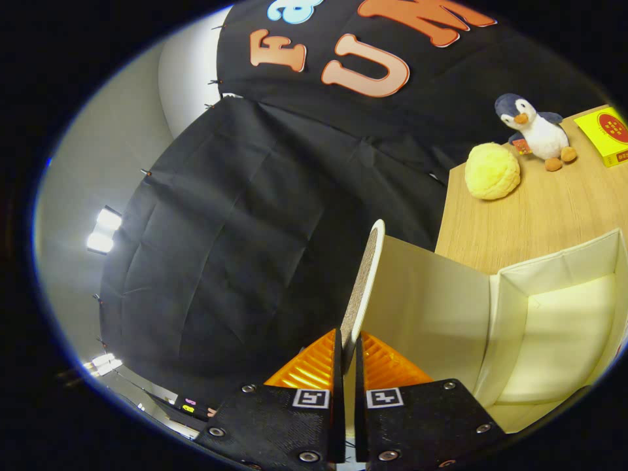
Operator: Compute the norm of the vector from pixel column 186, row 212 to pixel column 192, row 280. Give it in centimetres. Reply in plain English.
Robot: ~35.3 cm
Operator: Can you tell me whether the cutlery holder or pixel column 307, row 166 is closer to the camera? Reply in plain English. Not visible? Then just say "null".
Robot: null
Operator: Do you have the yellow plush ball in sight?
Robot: Yes
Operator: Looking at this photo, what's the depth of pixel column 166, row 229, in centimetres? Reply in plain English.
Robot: 84.1 cm.
